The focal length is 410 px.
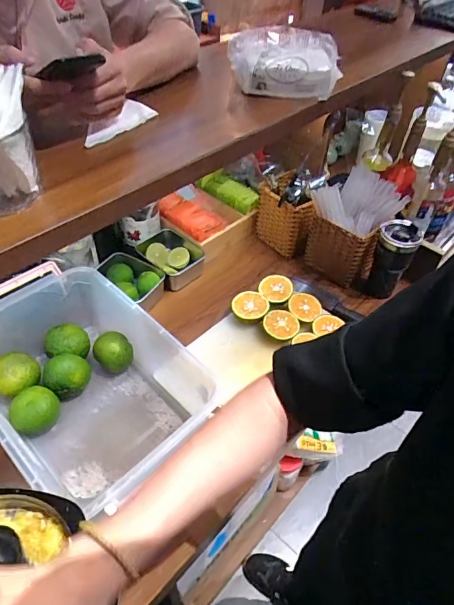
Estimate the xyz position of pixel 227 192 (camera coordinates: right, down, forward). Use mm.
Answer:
(1, -262, 980)

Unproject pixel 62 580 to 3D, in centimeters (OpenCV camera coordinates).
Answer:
(-10.2, 17.3, 25.6)

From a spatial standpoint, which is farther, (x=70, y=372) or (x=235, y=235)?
(x=235, y=235)

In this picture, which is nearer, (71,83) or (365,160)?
(71,83)

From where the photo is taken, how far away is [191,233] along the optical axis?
0.897 meters

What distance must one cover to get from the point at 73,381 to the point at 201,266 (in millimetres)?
351

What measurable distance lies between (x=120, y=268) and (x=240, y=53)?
47.1 centimetres

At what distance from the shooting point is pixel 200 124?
2.247 ft

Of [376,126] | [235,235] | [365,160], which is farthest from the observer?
[376,126]

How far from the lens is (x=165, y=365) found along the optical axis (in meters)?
0.667

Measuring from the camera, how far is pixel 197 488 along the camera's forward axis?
0.312 m

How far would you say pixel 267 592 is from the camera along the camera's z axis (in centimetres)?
115.8

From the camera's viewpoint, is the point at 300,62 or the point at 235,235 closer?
the point at 300,62

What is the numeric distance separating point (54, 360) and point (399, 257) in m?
0.642

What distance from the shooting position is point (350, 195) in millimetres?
811

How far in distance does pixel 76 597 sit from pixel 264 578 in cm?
110.1

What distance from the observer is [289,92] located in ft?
2.417

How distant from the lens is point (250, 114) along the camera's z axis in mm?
698

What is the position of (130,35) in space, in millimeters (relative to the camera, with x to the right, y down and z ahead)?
(-189, -523, 806)

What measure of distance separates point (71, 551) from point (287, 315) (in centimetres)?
57.3

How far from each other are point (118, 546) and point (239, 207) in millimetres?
808

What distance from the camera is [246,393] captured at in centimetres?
36.4

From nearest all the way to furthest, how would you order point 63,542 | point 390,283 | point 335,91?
point 63,542 < point 335,91 < point 390,283
